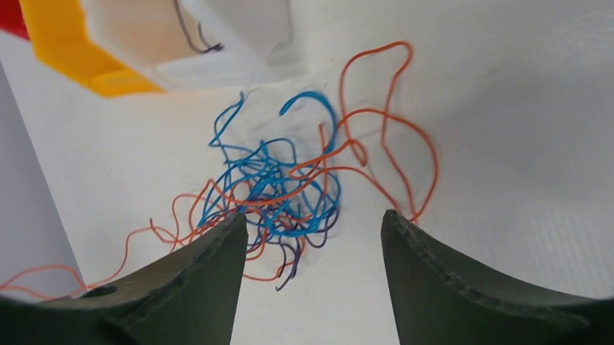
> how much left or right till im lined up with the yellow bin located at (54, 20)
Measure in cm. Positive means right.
-22.5
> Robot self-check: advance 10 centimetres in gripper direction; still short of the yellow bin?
Yes
